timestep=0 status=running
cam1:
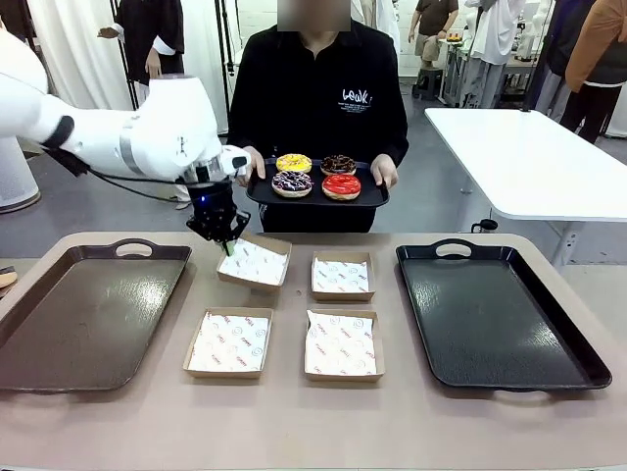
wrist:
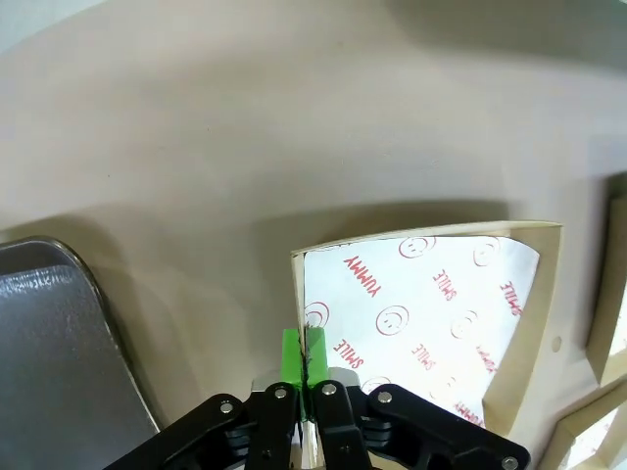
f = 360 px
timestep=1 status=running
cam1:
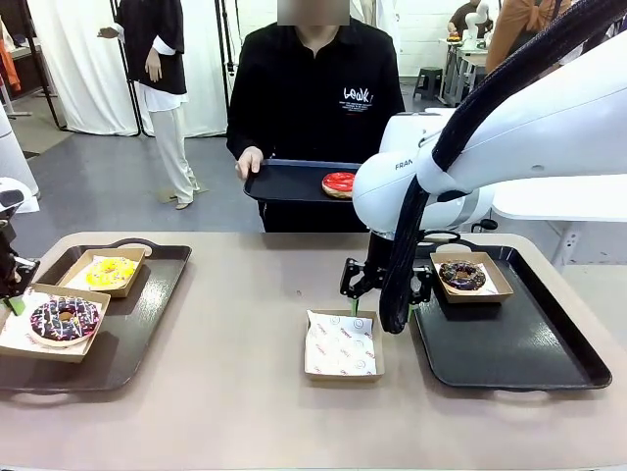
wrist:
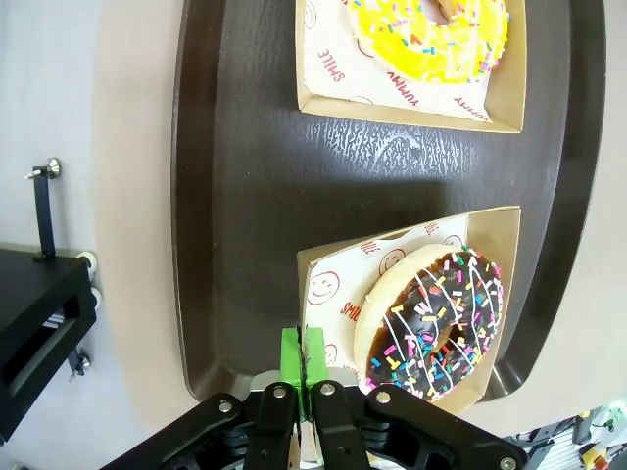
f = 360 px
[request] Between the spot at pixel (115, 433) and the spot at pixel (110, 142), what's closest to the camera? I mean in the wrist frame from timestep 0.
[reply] The spot at pixel (110, 142).
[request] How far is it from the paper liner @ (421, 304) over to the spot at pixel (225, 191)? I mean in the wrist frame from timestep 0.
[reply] 0.106 m.
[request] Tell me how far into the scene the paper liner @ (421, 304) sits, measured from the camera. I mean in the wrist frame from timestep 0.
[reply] 0.166 m.
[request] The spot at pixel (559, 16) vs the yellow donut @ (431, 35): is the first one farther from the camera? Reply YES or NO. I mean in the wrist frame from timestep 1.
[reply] YES.
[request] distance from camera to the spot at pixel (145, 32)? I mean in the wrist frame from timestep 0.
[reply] 0.126 m.
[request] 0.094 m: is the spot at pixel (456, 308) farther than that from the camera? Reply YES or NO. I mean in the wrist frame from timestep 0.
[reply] YES.
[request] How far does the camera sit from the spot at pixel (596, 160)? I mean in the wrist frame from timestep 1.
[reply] 0.195 m.
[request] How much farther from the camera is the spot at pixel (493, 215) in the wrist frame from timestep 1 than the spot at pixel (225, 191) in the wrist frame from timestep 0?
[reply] 0.036 m.
